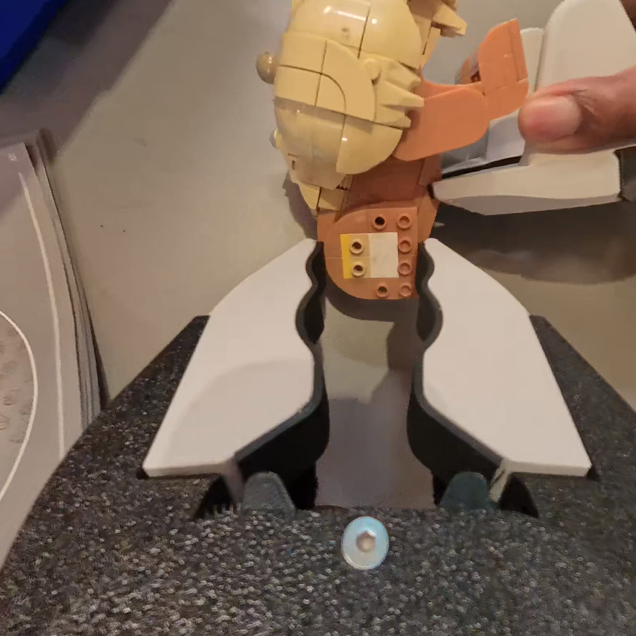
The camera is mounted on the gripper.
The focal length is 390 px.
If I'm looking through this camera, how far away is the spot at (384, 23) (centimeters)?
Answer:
~8.7 cm
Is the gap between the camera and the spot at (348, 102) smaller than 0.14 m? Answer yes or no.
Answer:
yes
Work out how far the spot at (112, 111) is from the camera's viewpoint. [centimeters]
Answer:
~17.0 cm
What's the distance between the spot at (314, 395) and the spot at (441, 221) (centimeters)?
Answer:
~12.3 cm
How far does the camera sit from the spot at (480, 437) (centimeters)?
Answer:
~6.6 cm
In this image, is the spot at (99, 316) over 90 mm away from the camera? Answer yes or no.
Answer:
yes
